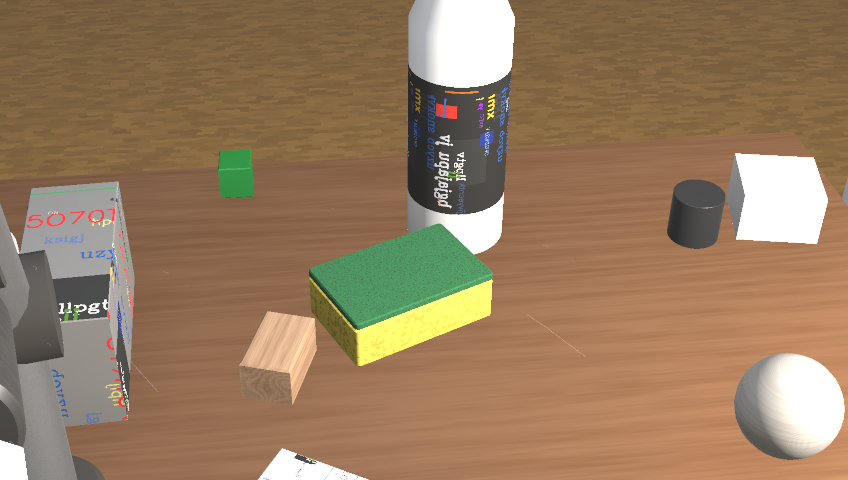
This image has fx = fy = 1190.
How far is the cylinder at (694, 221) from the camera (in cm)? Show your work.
True size ≈ 5.4 cm
Endpoints: (690, 247), (701, 180)
Size in the image = √((701 − 690)² + (247 − 180)²) = 68 px
Depth = focal length × true size / size in the image = 1190 × 5.4 / 68 = 94.5 cm
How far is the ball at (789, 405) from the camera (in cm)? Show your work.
True size ≈ 6.5 cm
Endpoints: (789, 353), (789, 459)
Size in the image = 459 − 353 = 106 px
Depth = focal length × true size / size in the image = 1190 × 6.5 / 106 = 73.0 cm
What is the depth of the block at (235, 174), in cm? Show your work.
True size ≈ 3.9 cm
Endpoints: (235, 150), (235, 197)
Size in the image = 197 − 150 = 47 px
Depth = focal length × true size / size in the image = 1190 × 3.9 / 47 = 98.7 cm
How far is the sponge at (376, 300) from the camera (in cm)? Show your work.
True size ≈ 12.2 cm
Endpoints: (321, 322), (479, 261)
Size in the image = √((479 − 321)² + (322 − 261)²) = 169 px
Depth = focal length × true size / size in the image = 1190 × 12.2 / 169 = 85.9 cm
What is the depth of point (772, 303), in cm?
88.7
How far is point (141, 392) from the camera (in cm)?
80.3
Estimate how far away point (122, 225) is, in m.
0.85
